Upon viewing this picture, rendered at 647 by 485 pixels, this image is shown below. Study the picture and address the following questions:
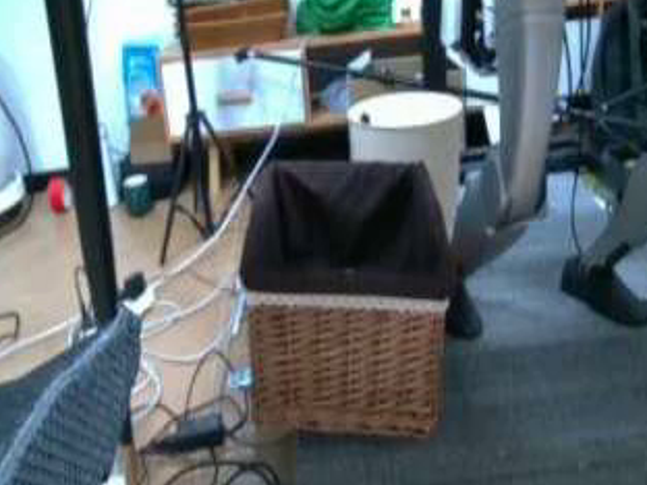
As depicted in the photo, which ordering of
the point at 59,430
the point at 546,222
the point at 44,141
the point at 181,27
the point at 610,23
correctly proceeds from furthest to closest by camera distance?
1. the point at 44,141
2. the point at 610,23
3. the point at 181,27
4. the point at 546,222
5. the point at 59,430

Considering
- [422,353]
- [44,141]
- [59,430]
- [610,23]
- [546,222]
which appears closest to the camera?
[59,430]

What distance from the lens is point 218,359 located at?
5.098 feet

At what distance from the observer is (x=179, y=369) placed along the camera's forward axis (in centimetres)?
155.0

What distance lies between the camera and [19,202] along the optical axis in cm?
248.3

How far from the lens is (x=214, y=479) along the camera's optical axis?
3.989 feet

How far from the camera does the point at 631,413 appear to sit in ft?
3.44

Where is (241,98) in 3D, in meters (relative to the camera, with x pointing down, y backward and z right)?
(-0.368, -2.354, -0.275)

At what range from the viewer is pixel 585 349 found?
1.21 m

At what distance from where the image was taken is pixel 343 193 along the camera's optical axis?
4.436 ft

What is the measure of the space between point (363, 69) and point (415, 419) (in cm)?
127.8

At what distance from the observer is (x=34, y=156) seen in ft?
8.84

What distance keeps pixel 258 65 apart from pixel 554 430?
1565 mm

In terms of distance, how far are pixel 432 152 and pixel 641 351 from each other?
1.650 ft

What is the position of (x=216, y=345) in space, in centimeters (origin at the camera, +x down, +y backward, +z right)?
(18.5, -161.6, -25.4)

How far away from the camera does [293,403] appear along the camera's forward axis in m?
1.04

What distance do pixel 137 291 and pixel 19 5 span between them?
4.101 ft

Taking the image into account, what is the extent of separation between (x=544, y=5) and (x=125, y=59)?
1.81 metres

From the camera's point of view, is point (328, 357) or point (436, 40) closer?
point (328, 357)

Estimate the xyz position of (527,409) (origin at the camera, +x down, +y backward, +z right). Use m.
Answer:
(0.208, -1.089, 0.343)

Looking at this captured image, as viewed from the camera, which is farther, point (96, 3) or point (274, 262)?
point (96, 3)

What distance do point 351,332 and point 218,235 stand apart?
120.3cm
